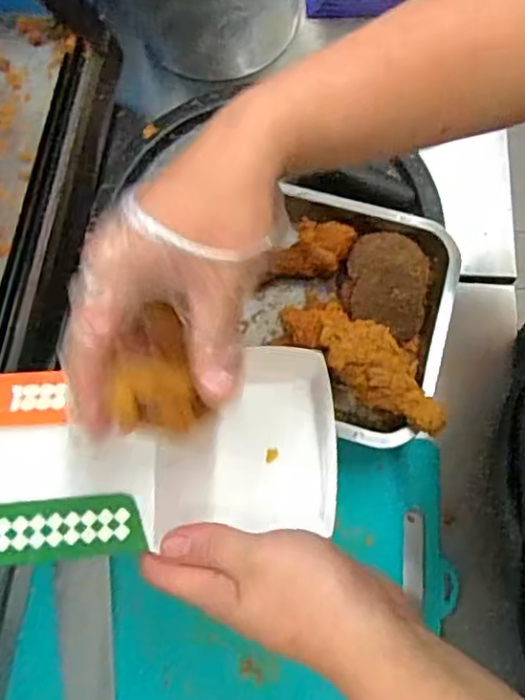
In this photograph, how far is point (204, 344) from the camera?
34.7 cm

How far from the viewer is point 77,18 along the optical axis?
605 millimetres

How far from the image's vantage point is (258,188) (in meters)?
0.33

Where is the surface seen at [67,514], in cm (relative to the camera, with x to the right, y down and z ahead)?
(-10.8, 8.6, 42.1)

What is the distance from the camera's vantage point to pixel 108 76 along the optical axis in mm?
639

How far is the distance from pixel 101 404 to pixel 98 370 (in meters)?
0.02

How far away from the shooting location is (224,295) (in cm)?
33.7

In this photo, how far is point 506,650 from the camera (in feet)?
1.88

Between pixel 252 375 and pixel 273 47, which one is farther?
pixel 273 47

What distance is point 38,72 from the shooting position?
0.63 meters

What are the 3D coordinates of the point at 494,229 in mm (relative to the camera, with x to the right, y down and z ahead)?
(259, -138, 669)

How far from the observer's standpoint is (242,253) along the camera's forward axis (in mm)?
329

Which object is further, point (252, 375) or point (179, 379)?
point (252, 375)

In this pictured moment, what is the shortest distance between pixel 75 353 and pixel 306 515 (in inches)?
7.68

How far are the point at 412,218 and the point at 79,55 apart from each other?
0.37 m

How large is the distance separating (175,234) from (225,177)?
40mm

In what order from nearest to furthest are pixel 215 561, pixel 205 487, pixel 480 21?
1. pixel 480 21
2. pixel 215 561
3. pixel 205 487

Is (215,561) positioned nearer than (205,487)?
Yes

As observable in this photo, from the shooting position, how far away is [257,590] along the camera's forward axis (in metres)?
0.38

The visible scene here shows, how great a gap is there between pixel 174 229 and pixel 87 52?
402 mm

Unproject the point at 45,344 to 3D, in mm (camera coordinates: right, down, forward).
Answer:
(-182, -16, 602)

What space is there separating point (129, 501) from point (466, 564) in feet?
1.11

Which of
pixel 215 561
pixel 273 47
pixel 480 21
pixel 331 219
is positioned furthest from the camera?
pixel 273 47
